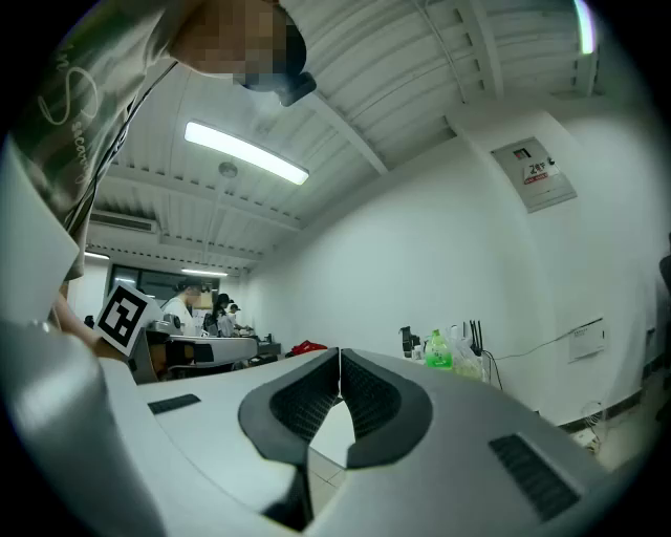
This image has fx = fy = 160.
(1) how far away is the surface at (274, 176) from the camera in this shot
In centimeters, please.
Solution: 176.8 centimeters
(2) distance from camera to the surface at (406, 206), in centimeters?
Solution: 147.8 centimeters
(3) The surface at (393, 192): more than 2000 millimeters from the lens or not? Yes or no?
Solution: no
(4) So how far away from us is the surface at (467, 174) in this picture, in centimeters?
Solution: 106.2 centimeters
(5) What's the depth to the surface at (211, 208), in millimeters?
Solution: 2033 millimeters
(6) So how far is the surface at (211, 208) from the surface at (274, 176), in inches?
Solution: 49.7 inches
